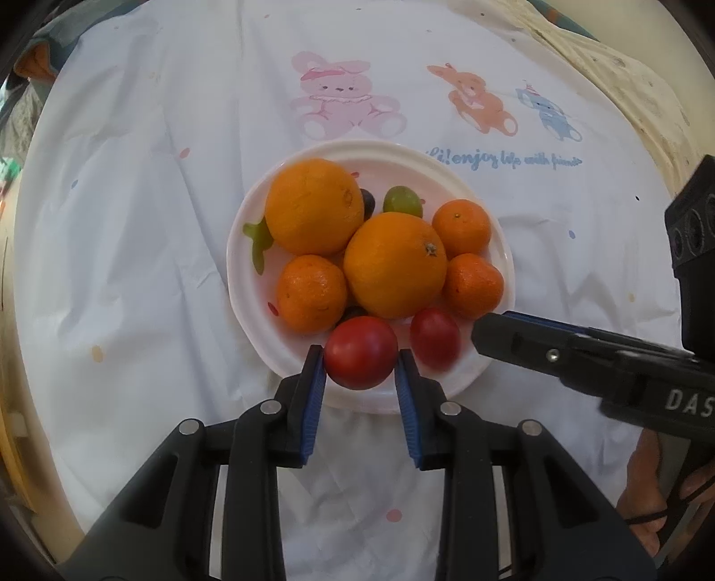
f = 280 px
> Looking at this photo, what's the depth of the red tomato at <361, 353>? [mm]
roughly 104 millimetres
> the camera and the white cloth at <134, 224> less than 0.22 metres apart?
yes
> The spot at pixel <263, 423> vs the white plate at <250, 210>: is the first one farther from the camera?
no
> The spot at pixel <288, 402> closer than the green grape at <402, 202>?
yes
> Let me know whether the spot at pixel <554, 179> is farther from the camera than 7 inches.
yes
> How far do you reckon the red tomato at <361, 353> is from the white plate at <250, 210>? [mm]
roughly 118 millimetres
